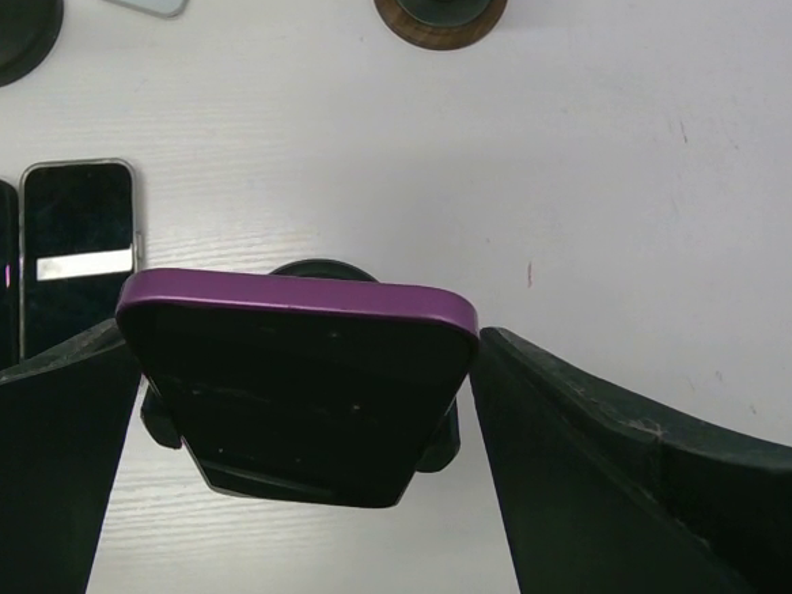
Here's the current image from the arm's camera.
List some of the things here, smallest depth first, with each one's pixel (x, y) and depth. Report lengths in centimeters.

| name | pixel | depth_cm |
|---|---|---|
| black phone stand | [156, 419] | 15.1 |
| black smartphone | [80, 237] | 37.3 |
| black round base stand | [313, 268] | 37.8 |

